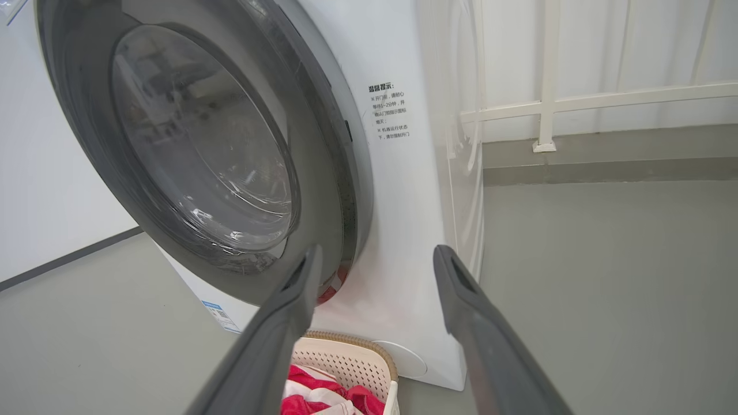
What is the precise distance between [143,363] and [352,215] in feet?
2.715

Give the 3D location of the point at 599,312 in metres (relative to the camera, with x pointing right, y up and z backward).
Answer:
(0.455, -0.211, -0.541)

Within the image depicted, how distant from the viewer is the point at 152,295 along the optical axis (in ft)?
3.161

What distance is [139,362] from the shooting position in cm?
72.4

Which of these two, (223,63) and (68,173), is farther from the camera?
(68,173)

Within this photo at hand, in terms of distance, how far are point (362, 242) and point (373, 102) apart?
0.147 metres

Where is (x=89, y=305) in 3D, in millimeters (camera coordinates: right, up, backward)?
(-1037, -373, -1003)

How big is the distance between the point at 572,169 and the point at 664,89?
0.340m

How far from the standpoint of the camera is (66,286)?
3.785 feet

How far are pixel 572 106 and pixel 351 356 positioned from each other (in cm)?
100.4

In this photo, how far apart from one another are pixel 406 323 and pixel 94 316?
1167 mm

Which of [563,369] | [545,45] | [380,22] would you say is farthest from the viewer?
[545,45]

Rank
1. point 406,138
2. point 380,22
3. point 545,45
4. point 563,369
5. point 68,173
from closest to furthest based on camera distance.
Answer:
1. point 380,22
2. point 406,138
3. point 563,369
4. point 545,45
5. point 68,173

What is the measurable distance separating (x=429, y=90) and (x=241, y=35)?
0.161 m

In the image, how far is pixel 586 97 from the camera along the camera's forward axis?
88.8 cm

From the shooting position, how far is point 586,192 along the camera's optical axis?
34.46 inches

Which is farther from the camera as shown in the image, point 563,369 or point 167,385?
point 167,385

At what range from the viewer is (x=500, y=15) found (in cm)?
90.2

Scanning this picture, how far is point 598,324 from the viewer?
0.523 m

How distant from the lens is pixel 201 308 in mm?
843

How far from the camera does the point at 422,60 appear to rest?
22.3cm

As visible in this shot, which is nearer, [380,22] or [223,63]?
[380,22]

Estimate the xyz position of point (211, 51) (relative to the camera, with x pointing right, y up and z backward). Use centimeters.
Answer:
(-14.9, 14.6, -26.3)
